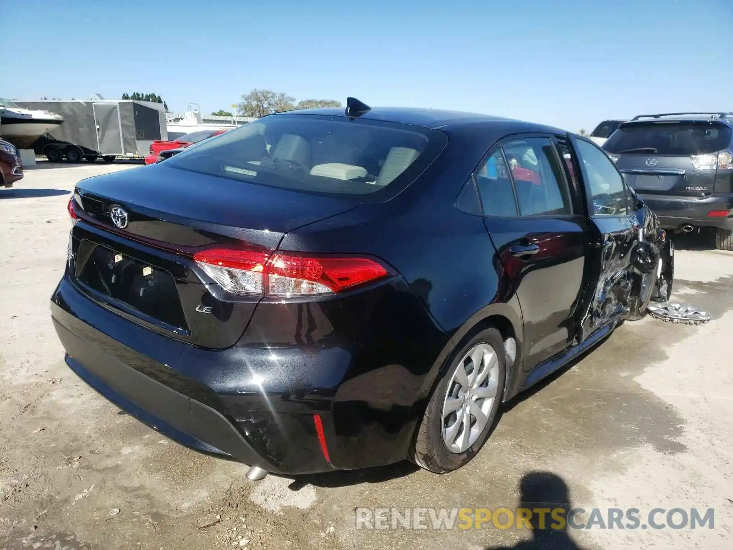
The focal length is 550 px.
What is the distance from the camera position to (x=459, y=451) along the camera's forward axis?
2580 mm

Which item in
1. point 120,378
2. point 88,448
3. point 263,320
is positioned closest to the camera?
point 263,320

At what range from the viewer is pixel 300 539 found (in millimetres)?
2195

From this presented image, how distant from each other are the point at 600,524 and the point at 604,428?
0.89 meters

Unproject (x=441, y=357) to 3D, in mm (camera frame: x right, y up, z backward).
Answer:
(298, -328, -2205)

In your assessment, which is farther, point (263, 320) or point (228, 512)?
point (228, 512)

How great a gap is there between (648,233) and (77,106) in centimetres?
2428

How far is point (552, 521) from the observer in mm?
2377

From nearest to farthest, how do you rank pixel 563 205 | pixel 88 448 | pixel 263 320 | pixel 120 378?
pixel 263 320 → pixel 120 378 → pixel 88 448 → pixel 563 205

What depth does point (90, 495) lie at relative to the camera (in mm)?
2387

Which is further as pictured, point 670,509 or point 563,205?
point 563,205

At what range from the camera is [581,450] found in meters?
2.92

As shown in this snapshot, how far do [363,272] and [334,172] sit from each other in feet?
2.40

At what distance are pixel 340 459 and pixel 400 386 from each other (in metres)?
0.35

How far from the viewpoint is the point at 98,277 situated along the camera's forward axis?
7.88 feet

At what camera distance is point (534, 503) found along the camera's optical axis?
249 centimetres

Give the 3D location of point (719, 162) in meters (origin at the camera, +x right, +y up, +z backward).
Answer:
(4.39, 1.39, -6.88)

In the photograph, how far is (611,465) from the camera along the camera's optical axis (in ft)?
9.19

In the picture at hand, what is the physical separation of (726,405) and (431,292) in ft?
8.29

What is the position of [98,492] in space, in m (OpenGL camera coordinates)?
(-1.17, -0.95, -2.40)

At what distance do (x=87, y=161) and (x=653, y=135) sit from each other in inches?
936

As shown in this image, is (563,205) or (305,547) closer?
(305,547)

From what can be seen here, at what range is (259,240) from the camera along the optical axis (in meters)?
1.87
